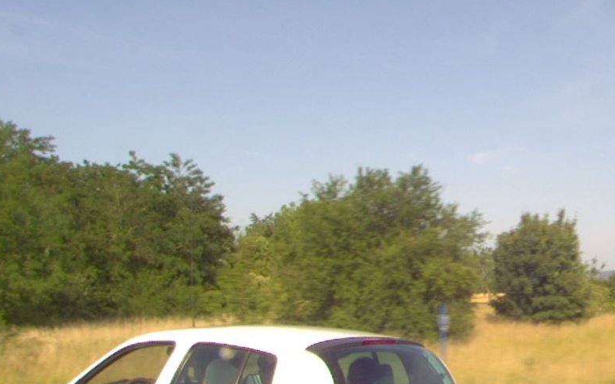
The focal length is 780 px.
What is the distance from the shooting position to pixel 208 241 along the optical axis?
6158 centimetres

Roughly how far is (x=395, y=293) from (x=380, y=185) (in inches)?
154

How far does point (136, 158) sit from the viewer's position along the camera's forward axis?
61152 mm

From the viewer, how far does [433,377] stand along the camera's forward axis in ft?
11.9

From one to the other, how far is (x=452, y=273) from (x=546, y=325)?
524 inches

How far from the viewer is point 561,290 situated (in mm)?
38570

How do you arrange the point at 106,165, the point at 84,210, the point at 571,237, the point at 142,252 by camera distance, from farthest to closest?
1. the point at 106,165
2. the point at 84,210
3. the point at 142,252
4. the point at 571,237

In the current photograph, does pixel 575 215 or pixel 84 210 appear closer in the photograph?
pixel 575 215

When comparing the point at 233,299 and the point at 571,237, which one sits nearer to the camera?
the point at 233,299

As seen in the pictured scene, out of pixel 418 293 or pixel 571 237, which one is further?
pixel 571 237

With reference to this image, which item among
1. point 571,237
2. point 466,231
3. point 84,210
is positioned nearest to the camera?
point 466,231

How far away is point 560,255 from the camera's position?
38399mm

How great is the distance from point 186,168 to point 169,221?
4.23 m

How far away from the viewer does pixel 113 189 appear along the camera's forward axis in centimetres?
5667

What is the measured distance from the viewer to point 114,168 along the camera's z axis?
2407 inches

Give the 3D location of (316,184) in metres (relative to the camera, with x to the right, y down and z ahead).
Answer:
(0.44, -0.26, 31.67)

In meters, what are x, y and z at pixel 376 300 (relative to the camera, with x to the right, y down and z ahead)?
(2.50, 3.79, 28.33)

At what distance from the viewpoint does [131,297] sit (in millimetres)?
44317

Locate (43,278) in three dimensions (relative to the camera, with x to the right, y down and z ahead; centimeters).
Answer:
(-1054, 354, 3431)

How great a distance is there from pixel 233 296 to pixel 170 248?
40.6 m

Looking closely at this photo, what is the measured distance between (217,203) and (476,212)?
34780 mm

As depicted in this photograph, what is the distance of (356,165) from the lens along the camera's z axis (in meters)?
28.9

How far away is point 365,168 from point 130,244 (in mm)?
28325
